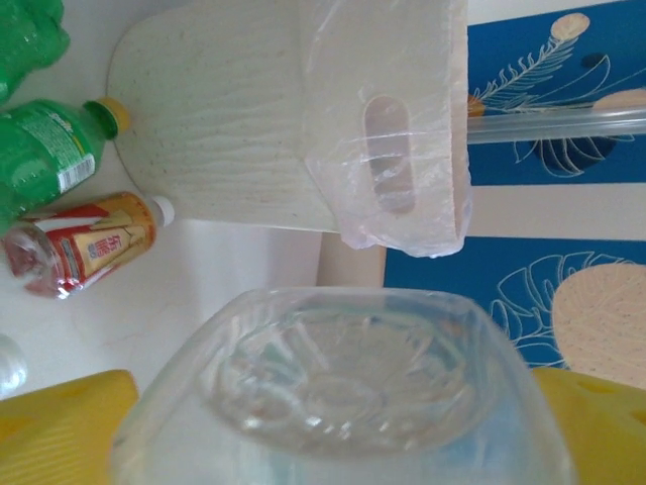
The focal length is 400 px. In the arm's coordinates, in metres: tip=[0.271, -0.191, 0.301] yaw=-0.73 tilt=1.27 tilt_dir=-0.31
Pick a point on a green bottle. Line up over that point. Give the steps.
Green bottle: pixel (34, 40)
Spot straight below the gripper: left of the image
Offset right in the image ≈ 0.089 m
Offset up in the image ≈ 0.157 m
Image right, in the arm's axes = (cos(yaw), sin(yaw)) = (cos(-0.73), sin(-0.73)) = (0.745, -0.667)
Image up, in the arm's axes = (-sin(yaw), cos(yaw)) = (0.667, 0.745)
Move = offset right * image right + offset up * image up = 0.089 * (0.745, -0.667) + 0.157 * (0.667, 0.745) = (0.171, 0.058) m
New position = tip + move = (0.271, -0.191) + (0.171, 0.058) = (0.442, -0.133) m
Length of the move = sqrt(0.171^2 + 0.058^2) = 0.181 m
Lined up to begin with (within 0.02 m)? 0.181 >= 0.02, so no
